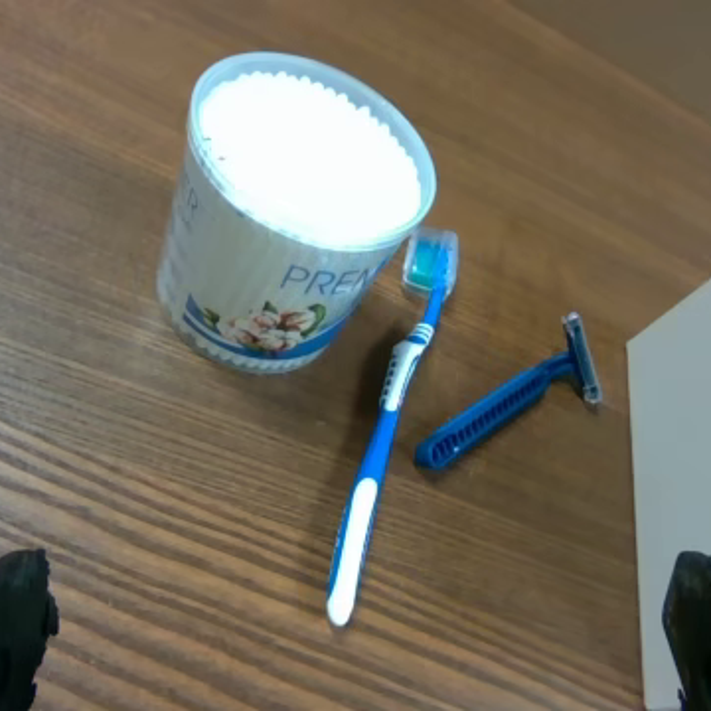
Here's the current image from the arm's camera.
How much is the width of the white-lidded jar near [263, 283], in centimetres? The estimated width of the white-lidded jar near [263, 283] is 7.0 cm.
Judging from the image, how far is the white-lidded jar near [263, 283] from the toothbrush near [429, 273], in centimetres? The Euclidean distance from the white-lidded jar near [263, 283] to the toothbrush near [429, 273] measures 11.9 cm.
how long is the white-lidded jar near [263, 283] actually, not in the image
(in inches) At full length, the white-lidded jar near [263, 283] measures close to 4.3 in.
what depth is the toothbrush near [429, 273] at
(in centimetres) Looking through the camera, the toothbrush near [429, 273] is about 29.9 cm away.
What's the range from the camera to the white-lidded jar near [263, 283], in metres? From where the picture was taken, the white-lidded jar near [263, 283] is about 0.198 m away.
